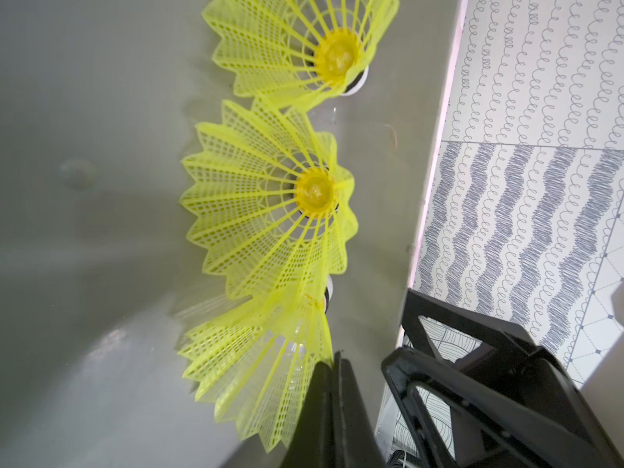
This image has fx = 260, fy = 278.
Distance (the surface at (510, 284), the surface at (117, 264)) (cm):
56.5
the surface at (573, 187) range from camera (cm):
38.7
the surface at (19, 427) depth from viewpoint (cm):
7.6
